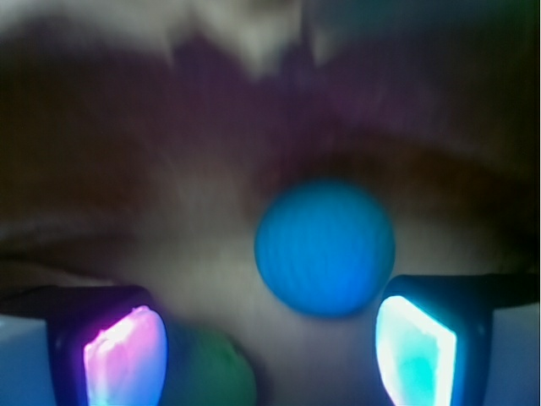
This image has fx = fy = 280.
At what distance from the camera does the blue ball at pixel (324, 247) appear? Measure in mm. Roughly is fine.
70 mm
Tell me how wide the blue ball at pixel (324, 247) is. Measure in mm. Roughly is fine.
37 mm
